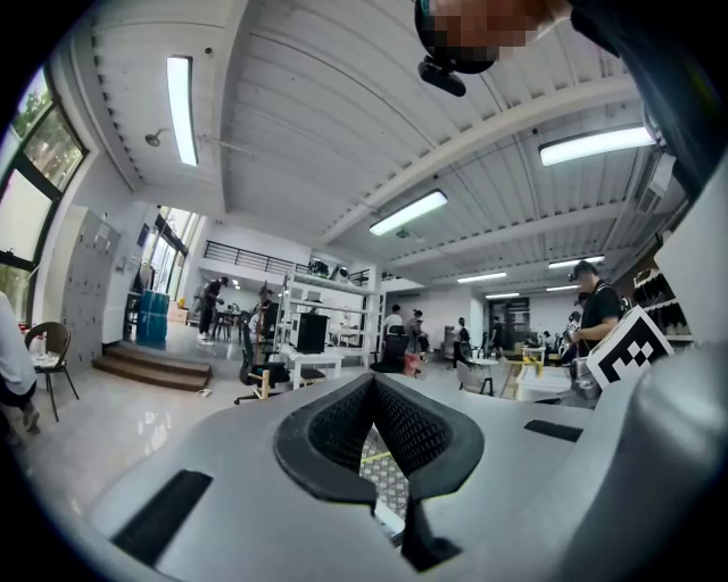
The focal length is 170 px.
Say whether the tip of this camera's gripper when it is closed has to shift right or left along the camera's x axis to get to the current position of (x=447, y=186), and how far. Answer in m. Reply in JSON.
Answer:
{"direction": "right", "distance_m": 0.951}

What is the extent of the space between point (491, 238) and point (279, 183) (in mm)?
3344

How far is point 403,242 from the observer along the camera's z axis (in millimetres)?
3311

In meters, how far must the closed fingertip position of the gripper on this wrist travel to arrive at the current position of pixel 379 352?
3.389

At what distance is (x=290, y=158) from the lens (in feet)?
5.014

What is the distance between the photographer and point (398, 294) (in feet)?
20.115

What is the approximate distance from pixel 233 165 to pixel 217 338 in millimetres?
4177

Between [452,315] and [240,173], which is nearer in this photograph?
[240,173]

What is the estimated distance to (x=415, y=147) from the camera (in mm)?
1338

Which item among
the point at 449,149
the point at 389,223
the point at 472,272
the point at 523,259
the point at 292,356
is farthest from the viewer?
the point at 472,272

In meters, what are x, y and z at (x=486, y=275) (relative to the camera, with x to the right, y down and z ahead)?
(2.899, -0.307, 3.695)

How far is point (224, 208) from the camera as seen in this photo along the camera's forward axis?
209.1cm

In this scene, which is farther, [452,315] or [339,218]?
[452,315]

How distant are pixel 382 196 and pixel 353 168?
0.460 m

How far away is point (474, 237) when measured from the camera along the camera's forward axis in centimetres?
269.8

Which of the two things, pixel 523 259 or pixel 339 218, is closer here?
pixel 339 218

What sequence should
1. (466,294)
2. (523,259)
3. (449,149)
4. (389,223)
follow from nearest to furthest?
(449,149) < (389,223) < (523,259) < (466,294)

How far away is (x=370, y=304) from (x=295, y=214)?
92.62 inches

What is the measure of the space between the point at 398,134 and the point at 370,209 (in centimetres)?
101.1

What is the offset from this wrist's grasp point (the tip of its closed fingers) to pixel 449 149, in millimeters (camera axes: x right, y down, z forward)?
(724, -1288, 1079)

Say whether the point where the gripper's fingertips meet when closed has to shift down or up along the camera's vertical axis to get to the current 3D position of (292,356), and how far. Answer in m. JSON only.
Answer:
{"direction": "down", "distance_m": 0.661}

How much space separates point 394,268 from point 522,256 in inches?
122.87

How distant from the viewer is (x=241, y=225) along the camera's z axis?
8.350 feet

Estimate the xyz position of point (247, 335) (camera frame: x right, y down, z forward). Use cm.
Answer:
(-133.2, 53.2, 164.7)

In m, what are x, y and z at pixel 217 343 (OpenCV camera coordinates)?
(-3.643, 1.362, 3.299)

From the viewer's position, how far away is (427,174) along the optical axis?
1.462m

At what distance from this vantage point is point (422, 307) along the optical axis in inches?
221.03
